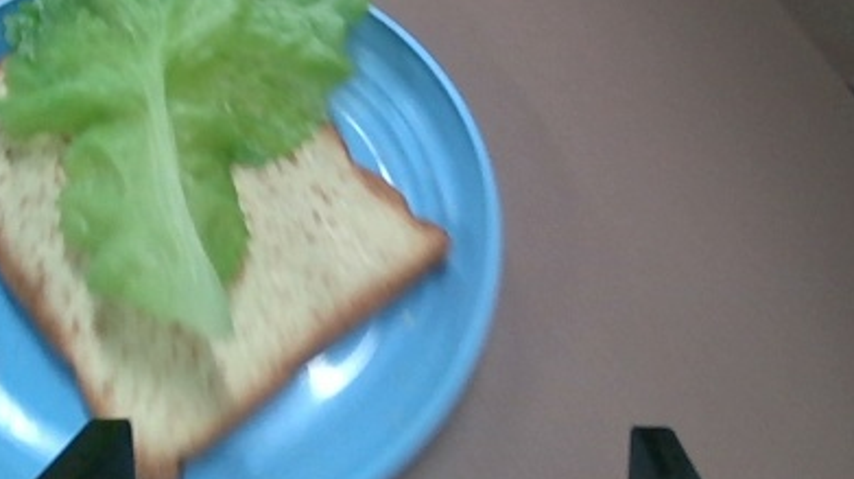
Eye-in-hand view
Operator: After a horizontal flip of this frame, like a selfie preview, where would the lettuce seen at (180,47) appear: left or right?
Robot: right
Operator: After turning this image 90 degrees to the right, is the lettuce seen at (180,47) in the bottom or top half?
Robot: top
